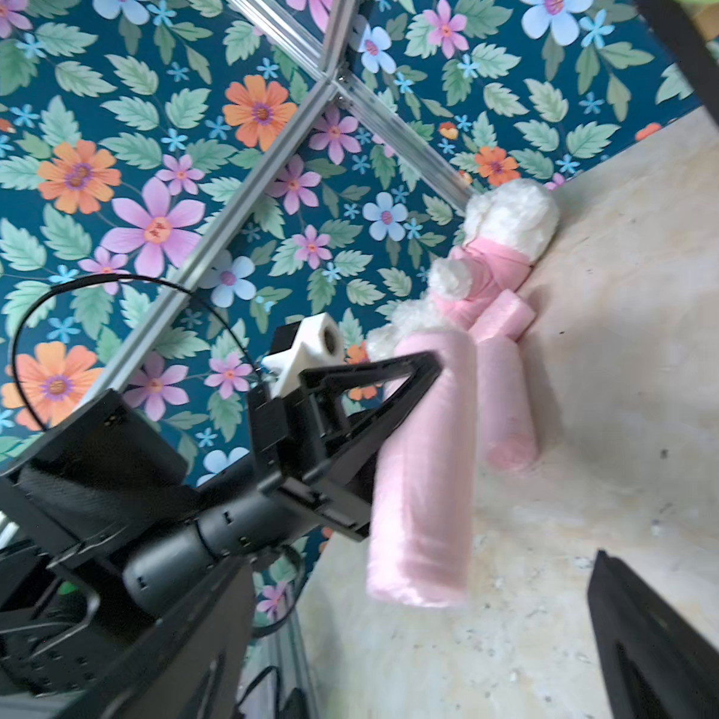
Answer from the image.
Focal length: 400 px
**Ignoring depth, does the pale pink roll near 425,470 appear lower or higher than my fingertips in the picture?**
higher

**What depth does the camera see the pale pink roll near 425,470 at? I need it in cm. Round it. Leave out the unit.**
18

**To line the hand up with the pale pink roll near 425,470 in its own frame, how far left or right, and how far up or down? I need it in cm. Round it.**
1 to the right, 4 down

